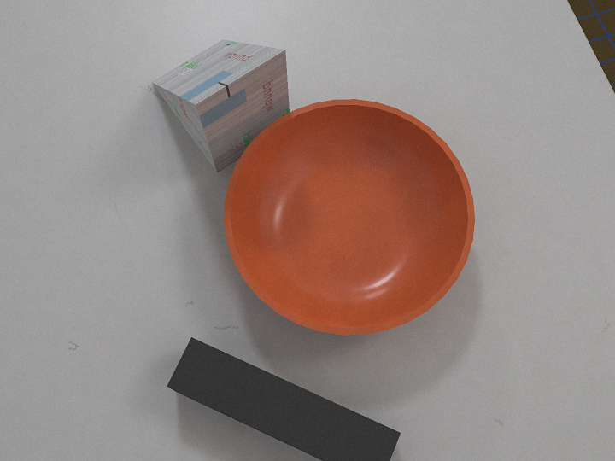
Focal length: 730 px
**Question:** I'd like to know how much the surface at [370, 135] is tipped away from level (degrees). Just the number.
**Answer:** 48

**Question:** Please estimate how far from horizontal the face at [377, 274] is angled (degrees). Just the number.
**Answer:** 1

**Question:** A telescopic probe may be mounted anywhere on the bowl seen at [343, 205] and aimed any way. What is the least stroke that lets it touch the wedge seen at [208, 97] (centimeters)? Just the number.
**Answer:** 0.6

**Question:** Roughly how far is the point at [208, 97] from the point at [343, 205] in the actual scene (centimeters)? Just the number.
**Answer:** 9.0

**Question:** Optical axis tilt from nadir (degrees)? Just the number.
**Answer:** 18

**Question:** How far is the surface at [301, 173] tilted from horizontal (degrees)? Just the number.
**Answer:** 26

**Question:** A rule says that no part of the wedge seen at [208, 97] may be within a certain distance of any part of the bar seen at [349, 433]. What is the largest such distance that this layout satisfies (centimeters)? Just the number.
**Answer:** 8.6

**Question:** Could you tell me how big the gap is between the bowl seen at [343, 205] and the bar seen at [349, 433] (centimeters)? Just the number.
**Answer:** 2.3

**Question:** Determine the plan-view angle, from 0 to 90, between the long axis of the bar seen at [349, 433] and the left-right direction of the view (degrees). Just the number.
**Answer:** 24

